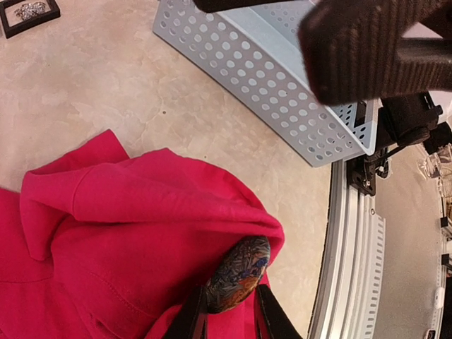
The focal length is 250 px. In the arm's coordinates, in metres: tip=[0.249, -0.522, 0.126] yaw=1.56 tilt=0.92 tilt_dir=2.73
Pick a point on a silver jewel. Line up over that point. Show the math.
Silver jewel: at (37, 10)
Where the gripper would land: (226, 295)
Offset right in the image ≈ -0.196 m
Offset up in the image ≈ 0.253 m
Image right, in the arm's axes = (cos(yaw), sin(yaw)) = (cos(1.56), sin(1.56)) = (0.011, 1.000)
Image up, in the arm's axes = (-sin(yaw), cos(yaw)) = (-1.000, 0.011)
Move = offset right · image right + offset up · image up = -0.196 · (0.011, 1.000) + 0.253 · (-1.000, 0.011) = (-0.255, -0.193) m
Goal = tip + move = (0.249, -0.522) + (-0.255, -0.193) = (-0.006, -0.715) m
Length of the move = √((-0.255)² + (-0.193)²) = 0.320 m
Lined up to begin with (within 0.02 m)? 0.320 ≥ 0.02, so no
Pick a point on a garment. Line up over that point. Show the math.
Garment: at (110, 236)
Where the gripper would land: (226, 295)
Offset right in the image ≈ -0.046 m
Offset up in the image ≈ 0.024 m
Image right, in the arm's axes = (cos(yaw), sin(yaw)) = (cos(1.56), sin(1.56)) = (0.011, 1.000)
Image up, in the arm's axes = (-sin(yaw), cos(yaw)) = (-1.000, 0.011)
Move = offset right · image right + offset up · image up = -0.046 · (0.011, 1.000) + 0.024 · (-1.000, 0.011) = (-0.025, -0.046) m
Goal = tip + move = (0.249, -0.522) + (-0.025, -0.046) = (0.224, -0.568) m
Length of the move = √((-0.025)² + (-0.046)²) = 0.052 m
Lined up to begin with (within 0.02 m)? 0.052 ≥ 0.02, so no
